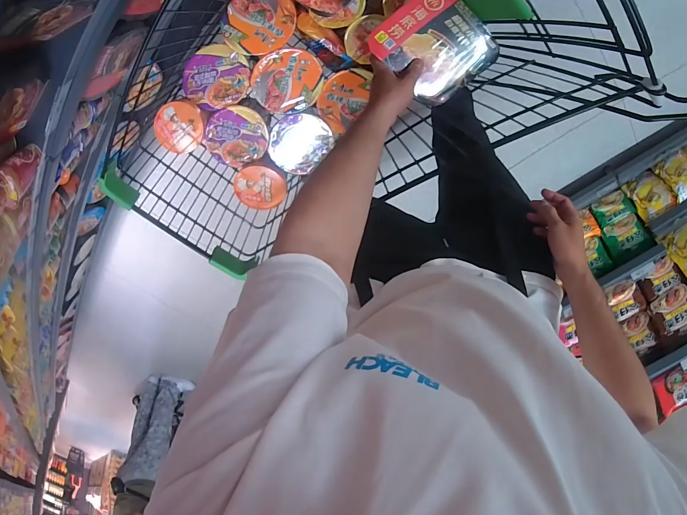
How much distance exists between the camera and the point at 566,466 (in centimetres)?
18.6

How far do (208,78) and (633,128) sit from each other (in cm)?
150.1

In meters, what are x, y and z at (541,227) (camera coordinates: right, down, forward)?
(0.327, -0.057, 0.548)

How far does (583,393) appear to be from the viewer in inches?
9.31

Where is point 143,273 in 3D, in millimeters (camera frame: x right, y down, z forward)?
(-1120, 57, 1826)

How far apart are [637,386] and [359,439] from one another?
1.252ft

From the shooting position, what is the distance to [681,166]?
876 mm

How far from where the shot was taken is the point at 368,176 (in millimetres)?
446

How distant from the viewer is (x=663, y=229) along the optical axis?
3.013 feet

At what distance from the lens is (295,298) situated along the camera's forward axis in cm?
29.9

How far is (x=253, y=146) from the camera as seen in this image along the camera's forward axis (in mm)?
686

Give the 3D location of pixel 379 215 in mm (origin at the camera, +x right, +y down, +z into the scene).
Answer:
(80, -94, 813)

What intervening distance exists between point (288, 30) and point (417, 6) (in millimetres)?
226

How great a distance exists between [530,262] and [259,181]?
0.532 meters

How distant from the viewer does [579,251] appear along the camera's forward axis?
0.456m

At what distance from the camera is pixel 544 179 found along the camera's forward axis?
1253mm

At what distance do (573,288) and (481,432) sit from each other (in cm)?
36.2
